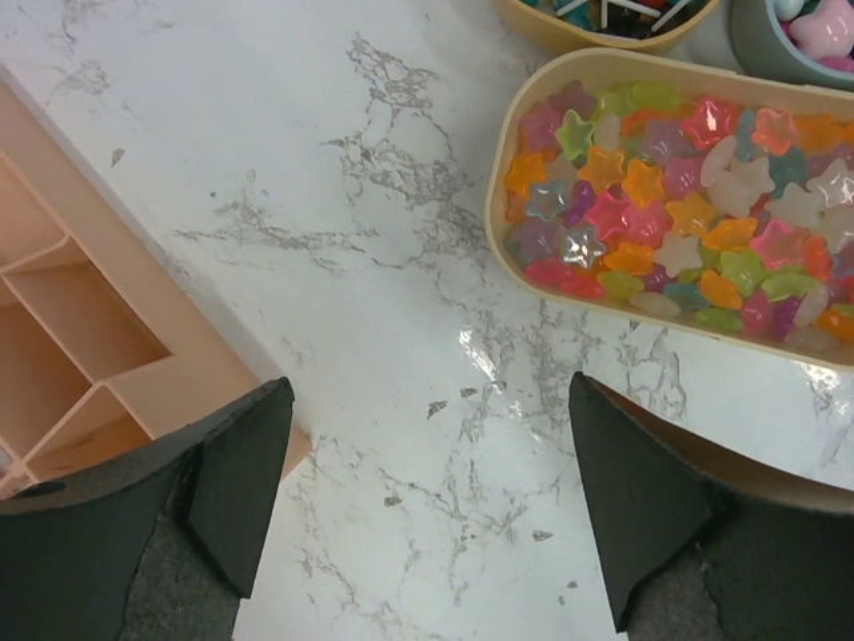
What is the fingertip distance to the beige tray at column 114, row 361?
Around 19.9 centimeters to the beige tray at column 114, row 361.
